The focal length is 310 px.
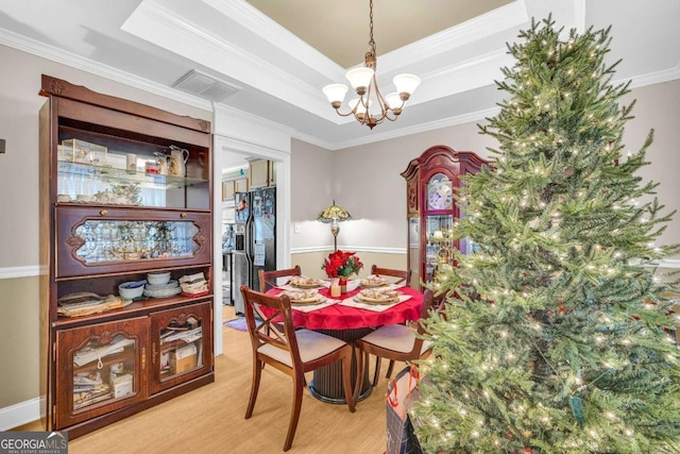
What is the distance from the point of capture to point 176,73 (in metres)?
2.57

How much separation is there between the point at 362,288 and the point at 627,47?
272cm

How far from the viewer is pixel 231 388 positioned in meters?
2.51

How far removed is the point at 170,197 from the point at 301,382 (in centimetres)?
191

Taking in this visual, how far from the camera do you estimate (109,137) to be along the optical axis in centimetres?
238

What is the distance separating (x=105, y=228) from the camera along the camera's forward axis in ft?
7.27

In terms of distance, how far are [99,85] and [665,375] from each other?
351cm

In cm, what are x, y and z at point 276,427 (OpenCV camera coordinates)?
(-41, 131, 203)

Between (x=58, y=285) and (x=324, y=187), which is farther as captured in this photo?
(x=324, y=187)

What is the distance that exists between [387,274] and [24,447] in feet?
8.95

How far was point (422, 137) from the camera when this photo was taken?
12.6ft

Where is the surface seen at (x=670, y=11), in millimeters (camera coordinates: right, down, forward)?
(2071, -1349, 1951)

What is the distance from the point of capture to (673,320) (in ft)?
2.56

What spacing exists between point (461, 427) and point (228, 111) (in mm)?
3325

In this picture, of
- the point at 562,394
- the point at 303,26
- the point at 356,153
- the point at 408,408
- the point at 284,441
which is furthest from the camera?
the point at 356,153

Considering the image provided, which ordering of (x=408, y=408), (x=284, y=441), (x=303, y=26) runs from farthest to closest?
(x=303, y=26) > (x=284, y=441) > (x=408, y=408)

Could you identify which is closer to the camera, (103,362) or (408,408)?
(408,408)

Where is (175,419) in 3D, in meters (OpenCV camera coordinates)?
(-1.11, 1.30, 2.12)

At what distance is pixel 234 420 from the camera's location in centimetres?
211

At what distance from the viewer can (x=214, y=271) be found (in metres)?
2.78

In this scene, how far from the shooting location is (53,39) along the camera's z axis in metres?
2.13

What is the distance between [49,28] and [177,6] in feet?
2.68

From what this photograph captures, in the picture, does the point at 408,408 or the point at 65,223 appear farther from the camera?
the point at 65,223
